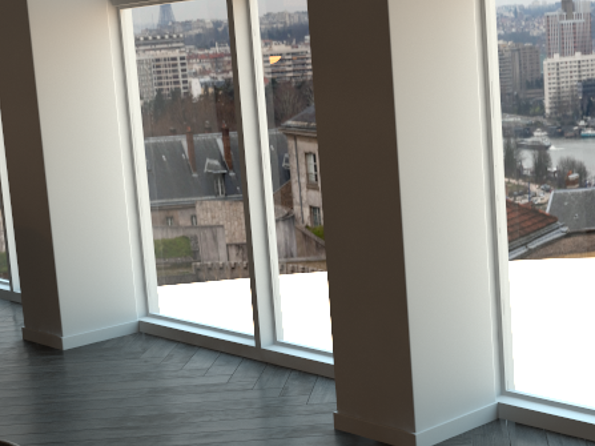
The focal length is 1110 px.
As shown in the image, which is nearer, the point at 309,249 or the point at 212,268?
the point at 309,249

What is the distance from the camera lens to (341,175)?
4304 millimetres

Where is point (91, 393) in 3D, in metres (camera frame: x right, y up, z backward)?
(-0.93, -0.79, -5.46)

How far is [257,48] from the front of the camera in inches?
218

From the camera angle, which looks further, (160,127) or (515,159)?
(160,127)

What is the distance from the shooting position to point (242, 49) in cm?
554

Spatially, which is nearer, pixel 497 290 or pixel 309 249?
pixel 497 290

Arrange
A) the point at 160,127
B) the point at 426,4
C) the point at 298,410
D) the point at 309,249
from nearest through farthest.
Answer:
1. the point at 426,4
2. the point at 298,410
3. the point at 309,249
4. the point at 160,127

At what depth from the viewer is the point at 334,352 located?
4499mm

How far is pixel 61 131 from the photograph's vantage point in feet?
20.7

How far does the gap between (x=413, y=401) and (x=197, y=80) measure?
250 cm

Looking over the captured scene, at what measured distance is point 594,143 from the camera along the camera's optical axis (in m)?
3.97

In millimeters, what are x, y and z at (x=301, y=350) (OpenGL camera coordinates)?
(38, -630, -5577)

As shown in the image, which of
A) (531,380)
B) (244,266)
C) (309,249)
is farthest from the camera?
(244,266)

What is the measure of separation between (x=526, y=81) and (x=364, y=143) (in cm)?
67

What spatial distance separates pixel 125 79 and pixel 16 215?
0.97 meters

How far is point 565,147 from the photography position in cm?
408

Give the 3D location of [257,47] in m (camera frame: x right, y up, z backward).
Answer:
(-0.18, 0.86, -5.54)

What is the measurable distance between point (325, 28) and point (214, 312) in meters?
2.35

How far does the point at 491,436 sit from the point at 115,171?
307 cm

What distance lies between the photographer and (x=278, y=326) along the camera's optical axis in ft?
18.8

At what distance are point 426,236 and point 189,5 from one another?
239 centimetres

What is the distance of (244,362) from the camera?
5.73 meters
